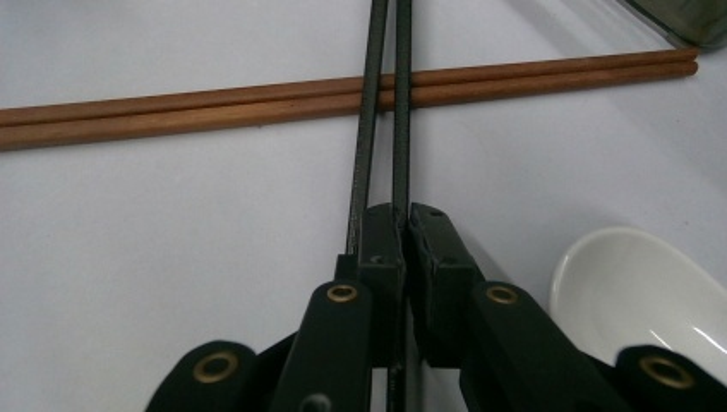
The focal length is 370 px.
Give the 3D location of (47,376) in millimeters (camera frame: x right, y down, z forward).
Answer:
(-95, 51, 112)

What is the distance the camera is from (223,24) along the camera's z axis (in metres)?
0.148

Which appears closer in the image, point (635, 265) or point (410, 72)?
point (635, 265)

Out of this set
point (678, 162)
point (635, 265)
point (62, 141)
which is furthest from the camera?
point (62, 141)

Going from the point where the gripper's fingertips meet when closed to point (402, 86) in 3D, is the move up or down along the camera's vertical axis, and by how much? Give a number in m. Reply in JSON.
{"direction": "up", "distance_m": 0.044}

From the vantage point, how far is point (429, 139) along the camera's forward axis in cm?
12.3

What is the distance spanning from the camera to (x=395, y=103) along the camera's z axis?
4.68 inches

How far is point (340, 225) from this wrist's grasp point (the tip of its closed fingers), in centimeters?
1.7

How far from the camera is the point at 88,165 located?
134 mm

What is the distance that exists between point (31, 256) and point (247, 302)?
0.079 metres

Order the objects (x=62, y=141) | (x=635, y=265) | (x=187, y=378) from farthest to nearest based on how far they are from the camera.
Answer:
1. (x=62, y=141)
2. (x=635, y=265)
3. (x=187, y=378)

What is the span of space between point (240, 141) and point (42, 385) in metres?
0.095

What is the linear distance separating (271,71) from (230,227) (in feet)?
0.198

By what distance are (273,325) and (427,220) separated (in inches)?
2.24

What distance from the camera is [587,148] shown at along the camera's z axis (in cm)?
11.6

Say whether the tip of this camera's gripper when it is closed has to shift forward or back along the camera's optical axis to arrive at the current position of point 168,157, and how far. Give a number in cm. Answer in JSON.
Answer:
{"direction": "forward", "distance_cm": 1.9}

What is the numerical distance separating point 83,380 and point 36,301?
0.032m

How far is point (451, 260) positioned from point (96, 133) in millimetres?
131

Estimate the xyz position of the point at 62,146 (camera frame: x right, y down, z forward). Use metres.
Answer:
(-0.112, -0.022, 0.138)

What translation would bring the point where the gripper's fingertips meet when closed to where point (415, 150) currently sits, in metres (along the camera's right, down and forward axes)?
(0.008, -0.025, 0.010)

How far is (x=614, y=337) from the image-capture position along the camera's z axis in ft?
0.302

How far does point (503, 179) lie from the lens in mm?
116

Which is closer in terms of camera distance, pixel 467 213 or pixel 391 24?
pixel 467 213

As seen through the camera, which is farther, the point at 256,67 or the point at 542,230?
the point at 256,67

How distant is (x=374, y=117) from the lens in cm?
11.1

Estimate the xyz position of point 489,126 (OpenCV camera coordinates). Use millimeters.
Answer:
(41, -26, 122)

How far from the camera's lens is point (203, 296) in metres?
0.114
